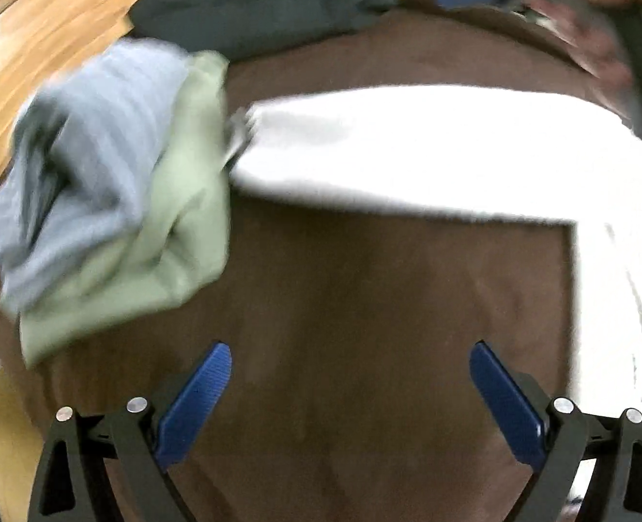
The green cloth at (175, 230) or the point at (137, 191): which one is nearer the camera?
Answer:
The point at (137, 191).
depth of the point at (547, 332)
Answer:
17.9 centimetres.
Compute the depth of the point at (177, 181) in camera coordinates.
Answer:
19.3 centimetres.
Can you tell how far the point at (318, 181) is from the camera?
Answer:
24.3 centimetres.
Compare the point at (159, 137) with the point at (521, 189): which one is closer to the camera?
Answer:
The point at (159, 137).
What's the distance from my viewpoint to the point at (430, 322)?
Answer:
19.5 centimetres.
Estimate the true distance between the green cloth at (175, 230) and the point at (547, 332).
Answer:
29.8 centimetres.
